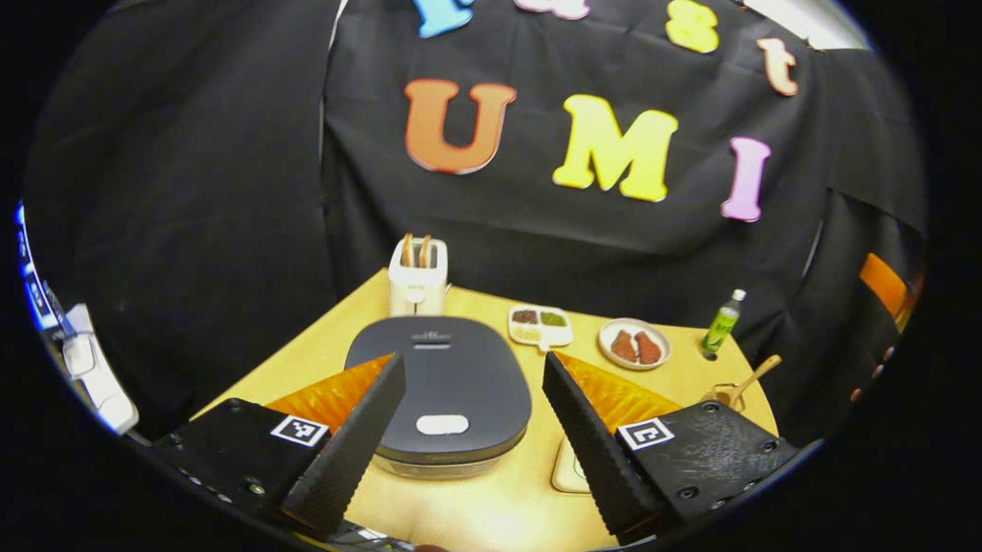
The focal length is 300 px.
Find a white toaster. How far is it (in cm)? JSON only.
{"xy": [421, 277], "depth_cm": 56.2}
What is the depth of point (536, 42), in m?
0.683
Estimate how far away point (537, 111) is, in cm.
74.7
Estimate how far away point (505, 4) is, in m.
0.644
